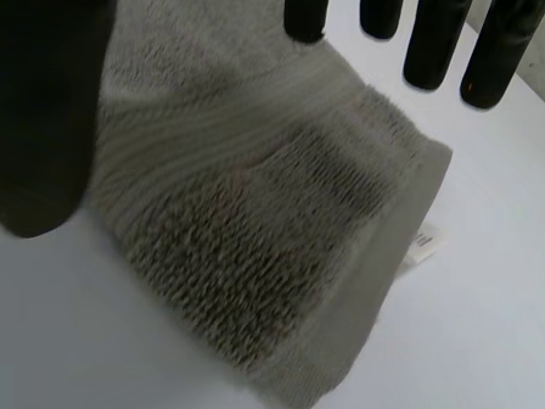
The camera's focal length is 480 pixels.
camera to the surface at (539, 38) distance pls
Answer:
0.534 m.
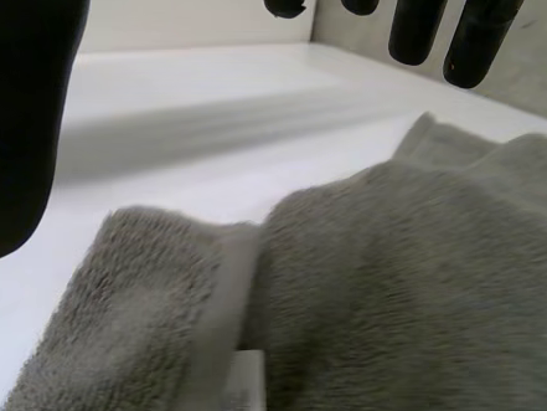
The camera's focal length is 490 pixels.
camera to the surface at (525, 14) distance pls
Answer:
0.597 m.
